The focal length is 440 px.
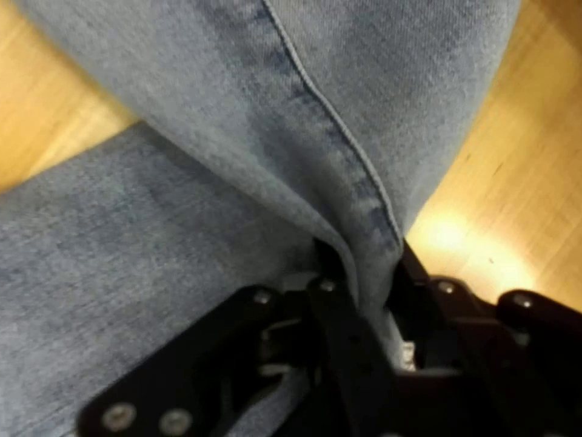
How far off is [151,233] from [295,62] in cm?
8.1

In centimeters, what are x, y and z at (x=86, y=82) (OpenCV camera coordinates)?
(-7.4, -5.0, 16.1)

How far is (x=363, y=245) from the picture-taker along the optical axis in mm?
150

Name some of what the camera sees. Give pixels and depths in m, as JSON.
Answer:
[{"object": "denim", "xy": [337, 152], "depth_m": 0.151}]

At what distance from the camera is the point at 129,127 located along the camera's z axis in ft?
0.535

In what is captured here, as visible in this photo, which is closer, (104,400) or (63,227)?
(104,400)

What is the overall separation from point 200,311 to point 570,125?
18.7 cm

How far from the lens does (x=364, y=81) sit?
0.523 feet

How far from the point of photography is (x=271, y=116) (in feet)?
0.512

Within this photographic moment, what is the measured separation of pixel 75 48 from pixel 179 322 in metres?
0.104

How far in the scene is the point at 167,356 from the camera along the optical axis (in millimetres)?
94

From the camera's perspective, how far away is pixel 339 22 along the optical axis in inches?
6.35

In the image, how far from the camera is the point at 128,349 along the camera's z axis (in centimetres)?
16.3

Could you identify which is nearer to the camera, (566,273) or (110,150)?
(110,150)

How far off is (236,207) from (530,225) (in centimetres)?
13.8

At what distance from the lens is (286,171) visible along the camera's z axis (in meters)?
0.160

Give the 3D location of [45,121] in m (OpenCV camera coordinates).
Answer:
(-0.088, -0.035, 0.159)
